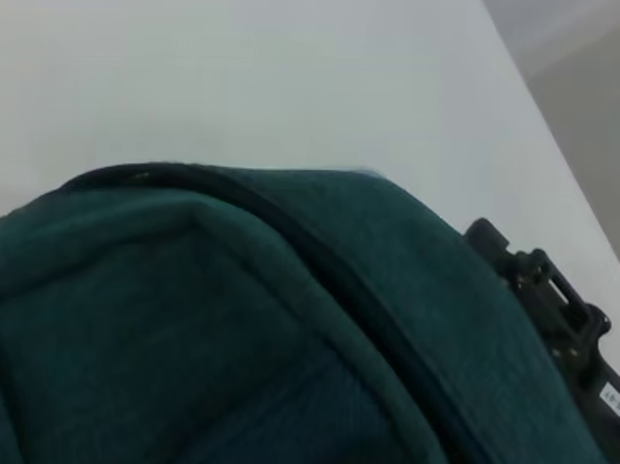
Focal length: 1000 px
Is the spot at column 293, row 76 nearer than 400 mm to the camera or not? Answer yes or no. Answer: No
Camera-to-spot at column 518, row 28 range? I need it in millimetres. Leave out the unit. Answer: 1273
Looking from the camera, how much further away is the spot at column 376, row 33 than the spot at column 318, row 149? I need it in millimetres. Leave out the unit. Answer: 126
